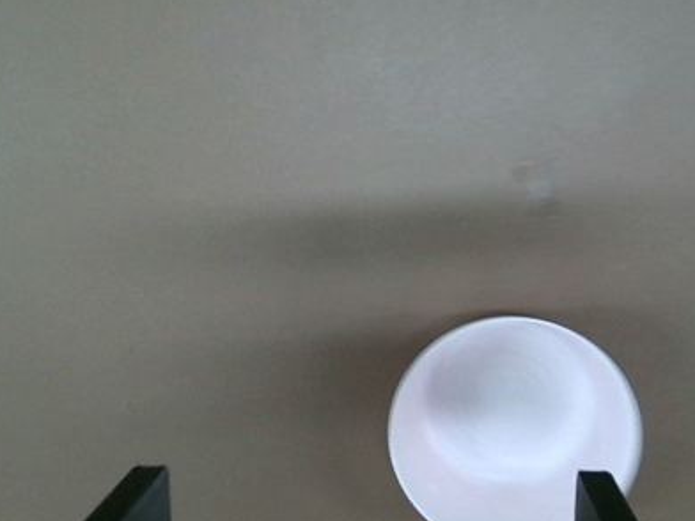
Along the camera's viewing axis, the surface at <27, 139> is 39.0 cm out.
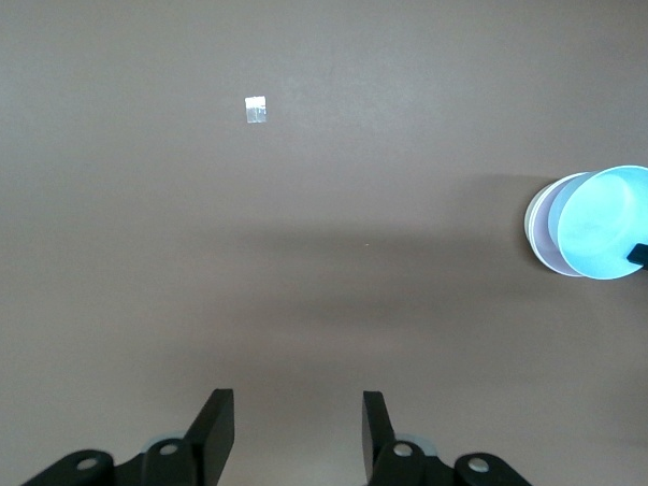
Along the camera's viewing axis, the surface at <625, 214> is 48.9 cm out.
